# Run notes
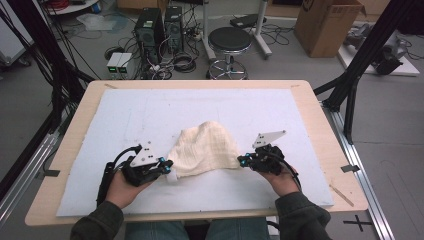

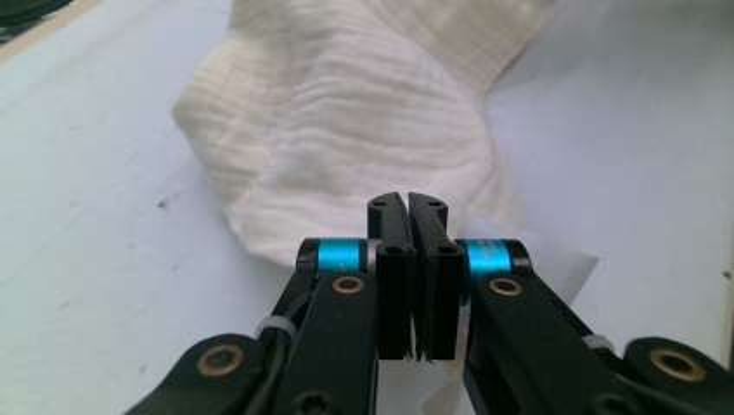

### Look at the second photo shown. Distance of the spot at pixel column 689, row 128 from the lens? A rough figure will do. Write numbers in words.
twenty-one centimetres

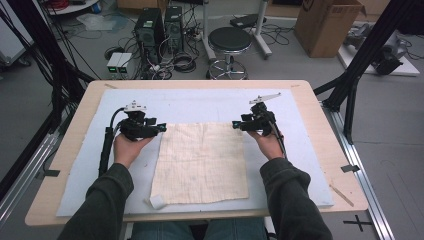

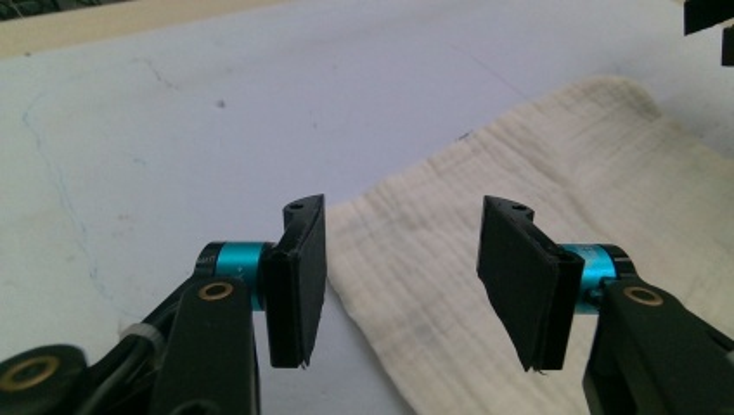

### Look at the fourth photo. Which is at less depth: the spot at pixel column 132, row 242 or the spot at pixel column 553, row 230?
the spot at pixel column 132, row 242

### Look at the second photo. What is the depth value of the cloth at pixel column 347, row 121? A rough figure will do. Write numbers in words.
eighteen centimetres

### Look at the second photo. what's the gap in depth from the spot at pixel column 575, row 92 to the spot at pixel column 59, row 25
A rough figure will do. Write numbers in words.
eleven centimetres

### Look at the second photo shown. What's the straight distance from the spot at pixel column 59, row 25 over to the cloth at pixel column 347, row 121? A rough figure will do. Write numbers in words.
thirty-four centimetres

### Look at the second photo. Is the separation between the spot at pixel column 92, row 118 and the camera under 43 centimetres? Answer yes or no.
yes

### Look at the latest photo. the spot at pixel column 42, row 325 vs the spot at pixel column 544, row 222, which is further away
the spot at pixel column 544, row 222

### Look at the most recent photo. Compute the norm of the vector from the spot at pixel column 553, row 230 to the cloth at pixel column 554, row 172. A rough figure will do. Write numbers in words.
five centimetres

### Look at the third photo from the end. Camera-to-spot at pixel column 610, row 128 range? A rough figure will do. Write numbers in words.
twenty-one centimetres

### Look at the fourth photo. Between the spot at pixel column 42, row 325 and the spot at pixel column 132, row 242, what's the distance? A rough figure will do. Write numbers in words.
four centimetres

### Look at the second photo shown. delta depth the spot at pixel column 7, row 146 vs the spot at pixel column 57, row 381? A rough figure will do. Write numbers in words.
nine centimetres

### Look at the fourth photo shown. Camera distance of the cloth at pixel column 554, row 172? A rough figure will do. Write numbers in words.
twenty-four centimetres

